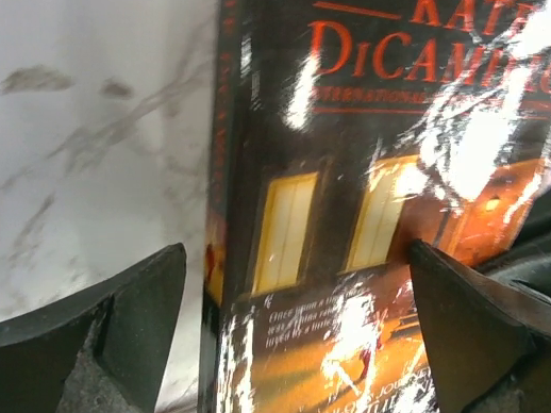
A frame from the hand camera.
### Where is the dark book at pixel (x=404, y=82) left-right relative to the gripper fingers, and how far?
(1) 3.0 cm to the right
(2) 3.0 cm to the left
(1) 3.0 cm to the right

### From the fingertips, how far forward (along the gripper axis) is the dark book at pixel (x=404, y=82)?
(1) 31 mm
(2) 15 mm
(2) 15 mm

